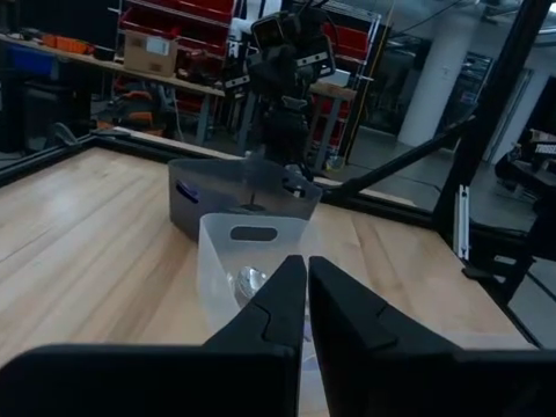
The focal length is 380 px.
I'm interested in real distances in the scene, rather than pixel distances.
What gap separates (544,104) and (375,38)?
2336mm

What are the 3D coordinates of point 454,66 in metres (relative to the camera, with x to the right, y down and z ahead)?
(2.143, -1.721, 4.540)

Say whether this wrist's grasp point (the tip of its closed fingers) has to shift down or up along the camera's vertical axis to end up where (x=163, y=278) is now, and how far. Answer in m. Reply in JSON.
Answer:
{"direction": "down", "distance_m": 0.055}

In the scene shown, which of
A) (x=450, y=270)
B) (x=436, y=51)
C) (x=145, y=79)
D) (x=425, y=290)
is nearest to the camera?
(x=425, y=290)

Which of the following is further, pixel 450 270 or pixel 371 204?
pixel 371 204

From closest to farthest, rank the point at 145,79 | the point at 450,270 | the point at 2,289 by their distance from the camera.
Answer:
the point at 2,289
the point at 450,270
the point at 145,79

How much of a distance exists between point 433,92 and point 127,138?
4.644 metres

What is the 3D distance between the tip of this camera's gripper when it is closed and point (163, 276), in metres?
0.328

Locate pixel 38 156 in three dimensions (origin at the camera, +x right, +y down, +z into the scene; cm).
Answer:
(-37.7, -8.1, 58.7)

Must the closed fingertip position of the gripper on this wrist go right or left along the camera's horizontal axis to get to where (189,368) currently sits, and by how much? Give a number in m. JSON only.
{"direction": "left", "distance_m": 0.018}

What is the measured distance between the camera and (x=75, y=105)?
2.754 metres

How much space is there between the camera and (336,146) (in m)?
3.992

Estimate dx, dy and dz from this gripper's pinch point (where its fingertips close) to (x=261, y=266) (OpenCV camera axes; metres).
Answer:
(-0.031, 0.052, 0.352)

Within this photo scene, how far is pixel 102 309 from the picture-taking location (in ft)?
1.103

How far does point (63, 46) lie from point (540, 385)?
10.943 ft

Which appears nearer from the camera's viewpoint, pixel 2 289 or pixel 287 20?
pixel 2 289

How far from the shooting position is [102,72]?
290.7 cm

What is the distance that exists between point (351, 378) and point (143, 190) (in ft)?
1.894

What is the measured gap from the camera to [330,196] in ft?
2.496

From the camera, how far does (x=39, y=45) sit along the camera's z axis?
2.667 metres

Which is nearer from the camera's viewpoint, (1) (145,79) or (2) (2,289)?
(2) (2,289)

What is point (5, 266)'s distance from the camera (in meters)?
0.352

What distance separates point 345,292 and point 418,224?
0.746 m

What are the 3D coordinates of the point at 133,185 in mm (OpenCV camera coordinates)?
(-232, -36, 602)

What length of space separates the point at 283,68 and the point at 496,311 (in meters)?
0.465

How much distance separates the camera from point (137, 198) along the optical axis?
56.5cm

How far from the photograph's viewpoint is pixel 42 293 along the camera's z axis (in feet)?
1.095
